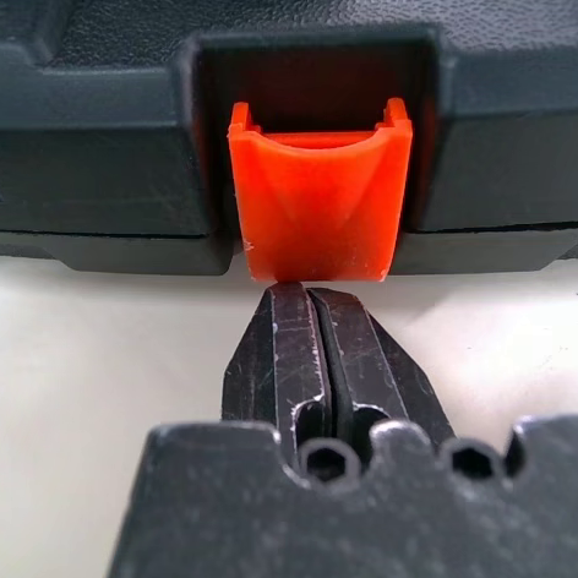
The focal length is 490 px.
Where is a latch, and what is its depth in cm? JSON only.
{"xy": [317, 205], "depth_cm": 7.3}
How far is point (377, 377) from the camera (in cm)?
6.7
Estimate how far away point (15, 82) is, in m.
0.07
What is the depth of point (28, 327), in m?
0.12
